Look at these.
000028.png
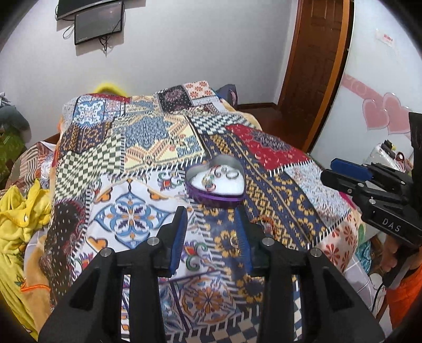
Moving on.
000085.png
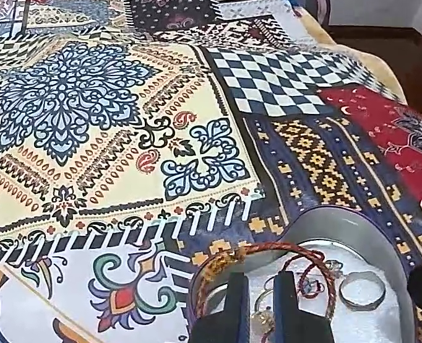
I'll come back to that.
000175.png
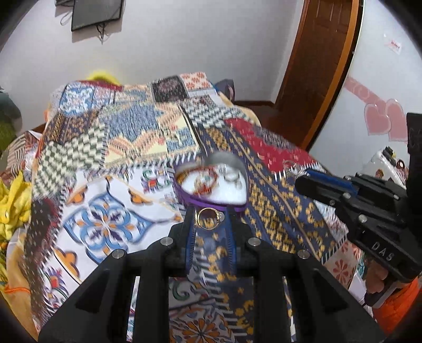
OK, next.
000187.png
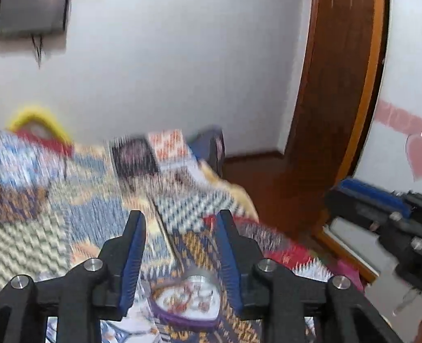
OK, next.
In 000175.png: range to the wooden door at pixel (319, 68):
48 inches
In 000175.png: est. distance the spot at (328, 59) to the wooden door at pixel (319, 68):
7 inches
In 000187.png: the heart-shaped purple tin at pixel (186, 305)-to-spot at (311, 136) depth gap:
69 inches
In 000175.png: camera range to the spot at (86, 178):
7 inches
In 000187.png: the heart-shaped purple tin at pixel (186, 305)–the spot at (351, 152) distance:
45 inches
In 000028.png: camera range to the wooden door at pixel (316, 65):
49 inches
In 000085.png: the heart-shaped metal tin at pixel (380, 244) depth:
7 inches
